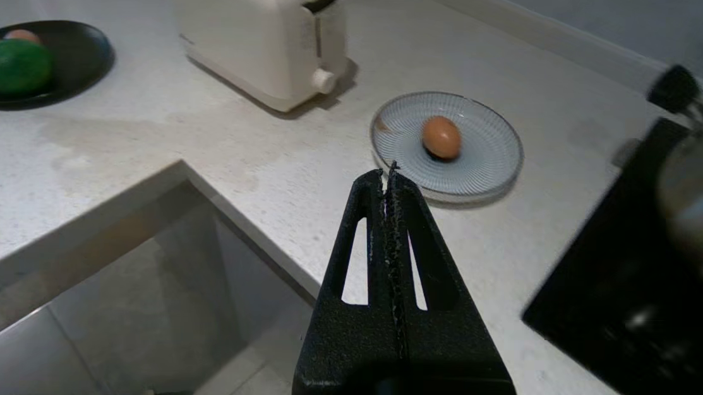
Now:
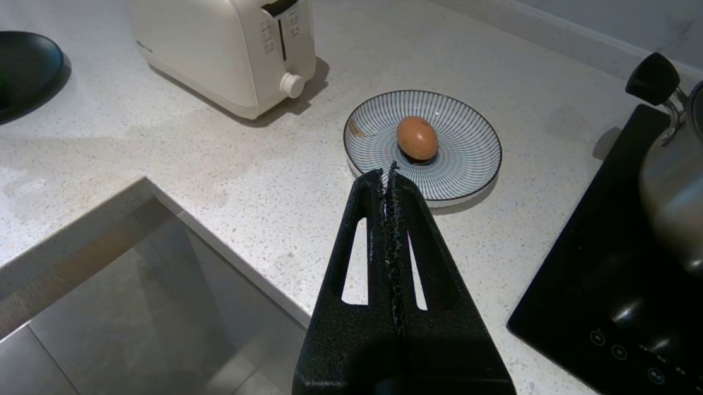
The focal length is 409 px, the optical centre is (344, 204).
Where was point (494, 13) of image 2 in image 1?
[520, 25]
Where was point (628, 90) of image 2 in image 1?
[647, 98]
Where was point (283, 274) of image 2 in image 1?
[309, 256]
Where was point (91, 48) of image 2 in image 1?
[134, 39]
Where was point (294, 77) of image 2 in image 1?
[327, 74]
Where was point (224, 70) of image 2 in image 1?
[262, 63]
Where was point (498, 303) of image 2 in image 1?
[513, 295]
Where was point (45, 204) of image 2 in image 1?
[89, 179]
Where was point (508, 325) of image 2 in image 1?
[522, 316]
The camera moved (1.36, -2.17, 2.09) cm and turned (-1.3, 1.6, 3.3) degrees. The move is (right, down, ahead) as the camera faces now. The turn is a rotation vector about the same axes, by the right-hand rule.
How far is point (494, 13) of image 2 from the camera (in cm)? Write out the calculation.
Same point in image 1: (520, 25)
Lens distortion: small
Without the rotation = (520, 25) rotated by (1.3, -1.6, -3.3) degrees = (498, 6)
Disparity in y = 6 - 13 = -7 px, too small to triangulate
Depth ≈ 70.7 cm
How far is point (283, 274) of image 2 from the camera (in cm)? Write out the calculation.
Same point in image 1: (309, 256)
Lens distortion: small
Without the rotation = (309, 256) rotated by (1.3, -1.6, -3.3) degrees = (300, 249)
Disparity in y = 249 - 274 = -25 px
Pixels from centre = 249 - 204 = 45 px
Depth = (focal length · move down - pixels from centre · move ahead) / disparity = (409 · (-2.17) - 45 · 2.09) / (-25) = (-887.53 - 94.05) / (-25) = -981.58 / (-25) = 39.3 cm
